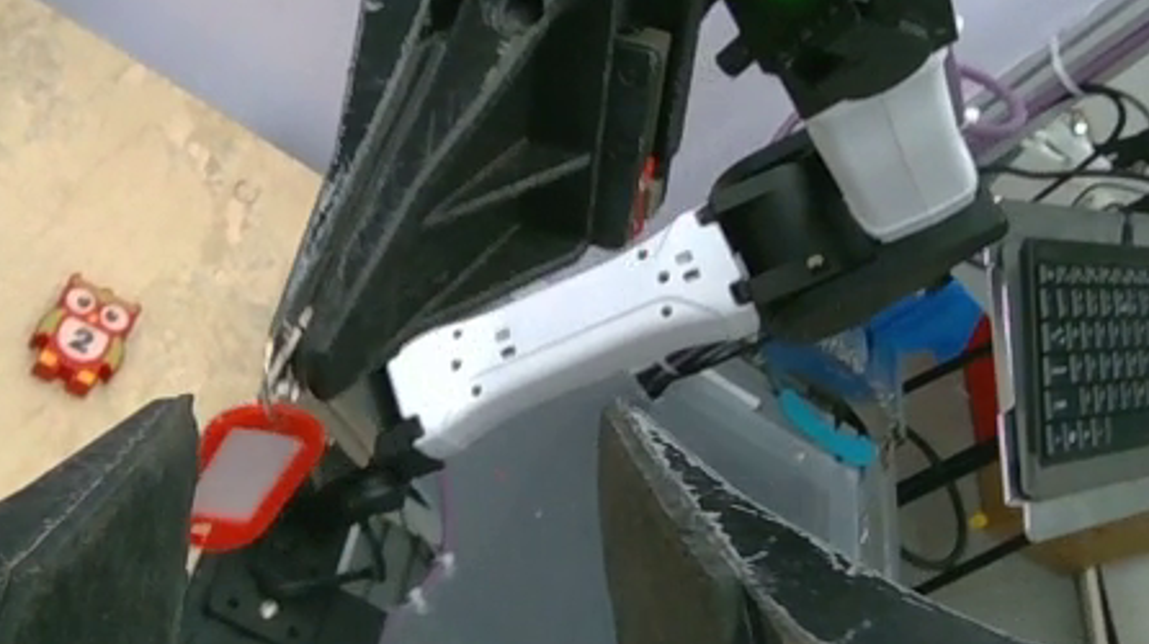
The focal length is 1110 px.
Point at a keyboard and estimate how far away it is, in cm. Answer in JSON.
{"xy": [1132, 307], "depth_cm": 70.6}
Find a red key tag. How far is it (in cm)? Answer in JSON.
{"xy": [258, 441], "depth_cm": 20.7}
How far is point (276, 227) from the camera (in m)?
0.840
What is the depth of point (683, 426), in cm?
95.8
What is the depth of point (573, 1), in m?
0.222
